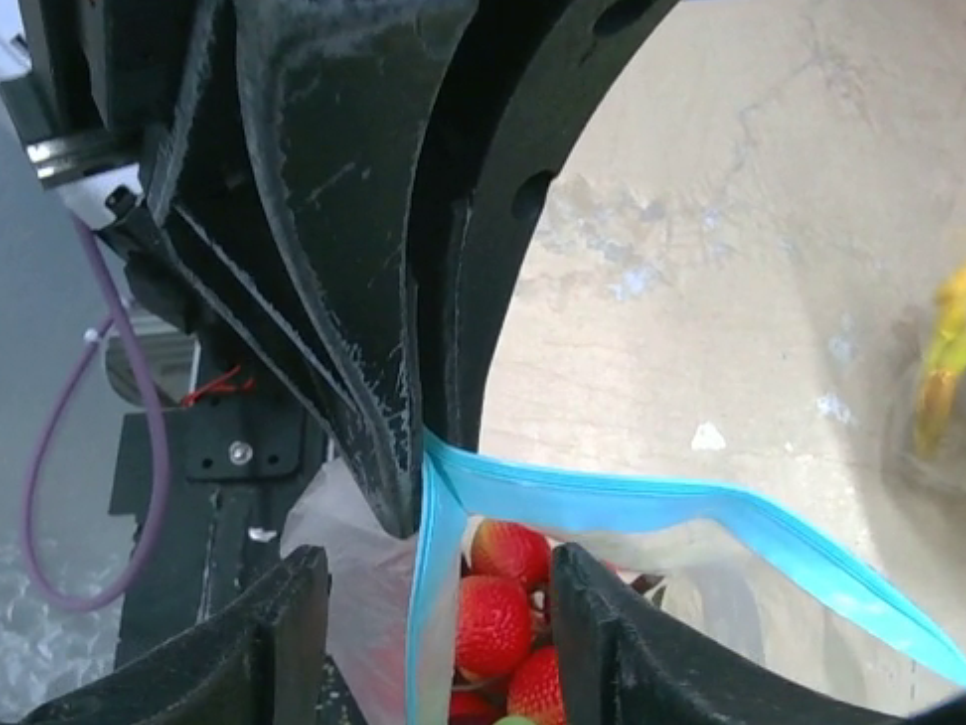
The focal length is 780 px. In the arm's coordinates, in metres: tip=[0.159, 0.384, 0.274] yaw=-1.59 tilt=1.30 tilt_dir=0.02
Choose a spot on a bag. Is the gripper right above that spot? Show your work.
Bag: at (644, 521)
Where the gripper would land: (440, 559)
Offset right in the picture ≈ 0.041 m
Offset up in the picture ≈ 0.011 m
Picture right, in the arm's axes = (cos(yaw), sin(yaw)) = (cos(-1.59), sin(-1.59)) = (-0.019, -1.000)
Picture up, in the arm's axes = (-sin(yaw), cos(yaw)) = (1.000, -0.019)
Move = offset right · picture right + offset up · picture up = 0.041 · (-0.019, -1.000) + 0.011 · (1.000, -0.019) = (0.010, -0.041) m
New position = tip + move = (0.159, 0.384) + (0.010, -0.041) = (0.169, 0.343) m
Distance to move = √(0.010² + (-0.041)²) = 0.042 m
Lined up (within 0.02 m)? 0.042 ≥ 0.02, so no
